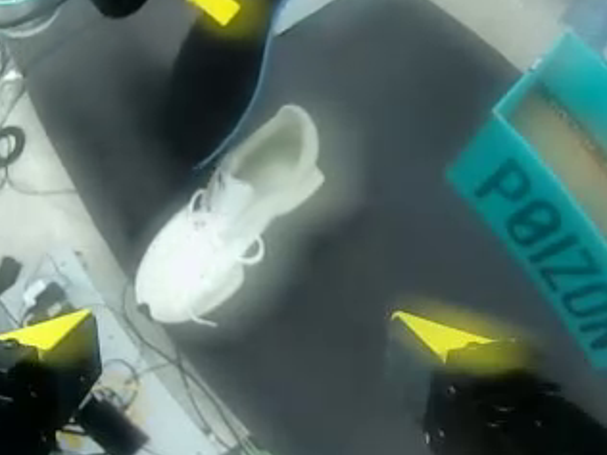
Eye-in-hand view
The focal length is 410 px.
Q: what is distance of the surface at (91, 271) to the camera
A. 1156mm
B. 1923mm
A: A.
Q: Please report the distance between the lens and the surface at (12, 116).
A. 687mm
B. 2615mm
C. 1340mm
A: C.
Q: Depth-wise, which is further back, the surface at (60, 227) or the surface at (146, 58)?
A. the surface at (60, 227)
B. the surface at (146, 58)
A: A.
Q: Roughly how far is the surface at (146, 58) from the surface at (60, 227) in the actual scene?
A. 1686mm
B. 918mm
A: B.
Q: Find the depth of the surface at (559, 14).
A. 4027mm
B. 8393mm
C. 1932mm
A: C.
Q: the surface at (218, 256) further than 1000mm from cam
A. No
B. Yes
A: A.
